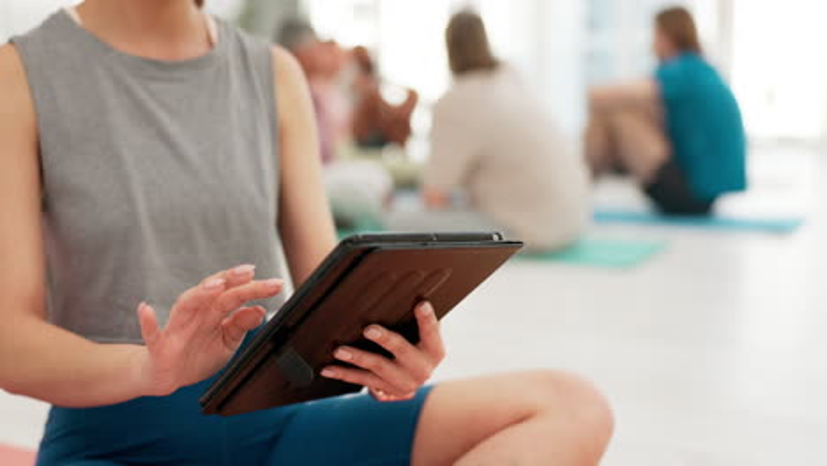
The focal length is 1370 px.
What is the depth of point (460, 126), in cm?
446.7
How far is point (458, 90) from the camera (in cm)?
445.9
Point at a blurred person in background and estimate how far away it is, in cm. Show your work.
Position in the image: (497, 154)
Edge pixels: (451, 18), (532, 248)
Span in the image = √((532 − 451)² + (248 − 18)²) = 244 px
Physical span ≈ 80.0 cm
Distance = focal length × physical span / span in the image = 1370 × 80.0 / 244 = 449.2 cm
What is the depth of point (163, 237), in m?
2.149
